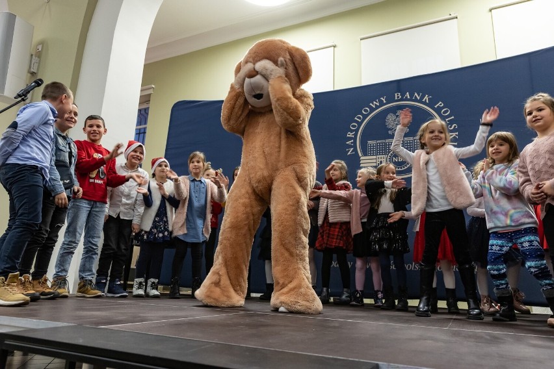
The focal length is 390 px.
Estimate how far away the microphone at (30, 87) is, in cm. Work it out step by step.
Edges: (17, 99), (40, 78)
True size across the line of sight: about 19.5 cm
Apparent size = sqrt((40 - 17)^2 + (99 - 78)^2) = 31 px
Depth = focal length * true size / apparent size = 390 * 19.5 / 31 = 245.3 cm
